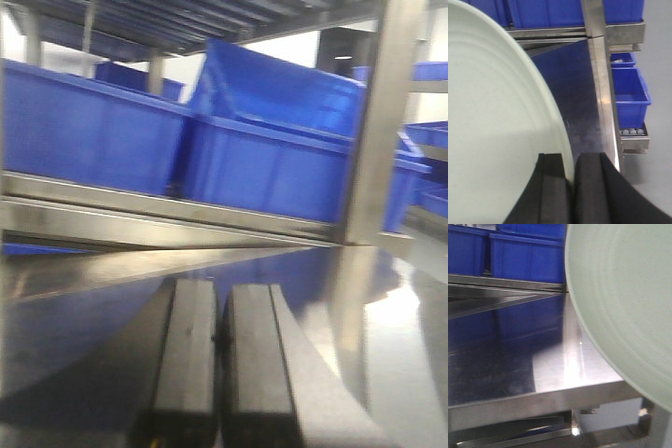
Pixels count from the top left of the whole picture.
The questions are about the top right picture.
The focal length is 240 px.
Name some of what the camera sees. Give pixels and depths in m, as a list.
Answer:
- upright post (601, 92): 0.489 m

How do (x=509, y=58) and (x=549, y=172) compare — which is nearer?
(x=549, y=172)

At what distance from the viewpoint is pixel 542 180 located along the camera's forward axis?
0.09 m

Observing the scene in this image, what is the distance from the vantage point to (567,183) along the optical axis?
94 millimetres

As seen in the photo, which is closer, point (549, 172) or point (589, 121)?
point (549, 172)

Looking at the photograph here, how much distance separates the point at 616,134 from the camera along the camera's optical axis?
372 mm

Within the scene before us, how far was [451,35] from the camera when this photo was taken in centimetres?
15.5

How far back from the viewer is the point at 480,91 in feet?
0.51

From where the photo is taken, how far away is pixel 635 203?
0.245 feet

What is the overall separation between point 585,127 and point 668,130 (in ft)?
3.39

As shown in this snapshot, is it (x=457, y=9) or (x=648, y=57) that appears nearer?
(x=457, y=9)

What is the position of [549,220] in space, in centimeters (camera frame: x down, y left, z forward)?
(3.3, 0.3, 7.6)

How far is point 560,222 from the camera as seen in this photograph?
75 millimetres

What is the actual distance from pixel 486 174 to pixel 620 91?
4.038 feet

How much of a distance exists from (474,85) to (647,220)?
0.13m

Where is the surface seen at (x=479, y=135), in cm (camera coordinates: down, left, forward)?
(1.5, 5.1, 15.8)

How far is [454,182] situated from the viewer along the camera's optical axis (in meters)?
0.17

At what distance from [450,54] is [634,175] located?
110.7 centimetres
